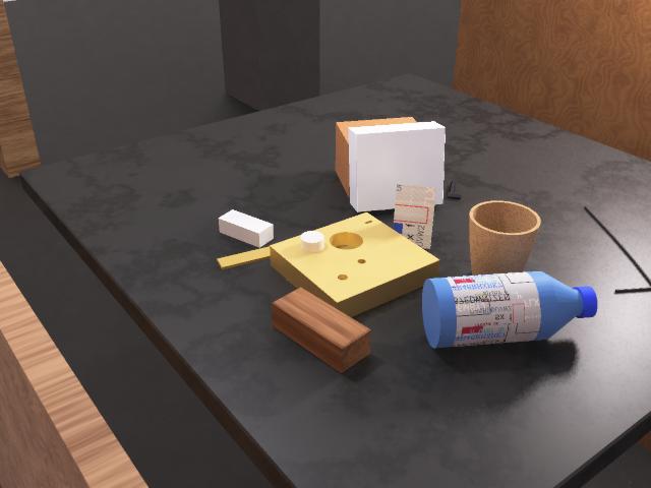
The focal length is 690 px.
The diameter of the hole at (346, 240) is 3.8 cm.
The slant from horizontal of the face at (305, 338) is 90 deg.
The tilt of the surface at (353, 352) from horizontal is 90 deg.
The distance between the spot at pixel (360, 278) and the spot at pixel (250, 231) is 16.2 cm.
